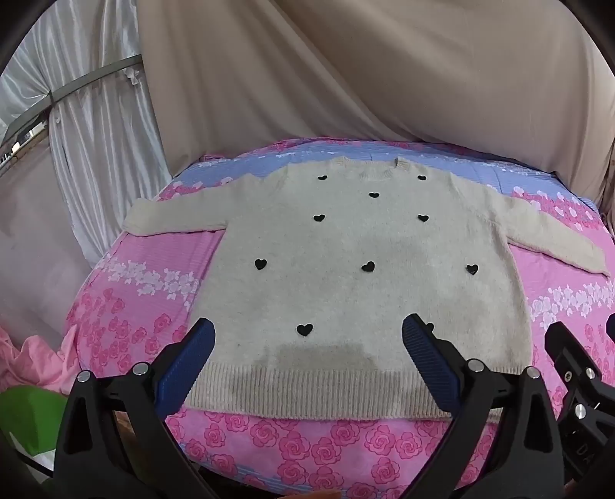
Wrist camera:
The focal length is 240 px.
Operator: What's the camera's distance to the small beige knit sweater at pixel column 357, row 245 (centimeters)? Return JSON.
Robot: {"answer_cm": 36.2}
Operator: how far the small beige knit sweater at pixel column 357, row 245 from the pink rose-print bed sheet at pixel column 161, row 276
[centimeters] Return JSON.
Robot: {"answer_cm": 35.8}
Operator: How far apart, point to point, are point column 345, row 175 and point column 472, row 356 (centimeters)? Return JSON.
Robot: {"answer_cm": 42.8}
Operator: Please determine how far apart point column 120, row 255 and point column 228, row 351 are. [centimeters] Return JSON.
Robot: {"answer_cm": 42.7}
Operator: how far between point column 263, row 351 and point column 277, row 126
[centimeters] Return JSON.
Robot: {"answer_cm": 65.3}
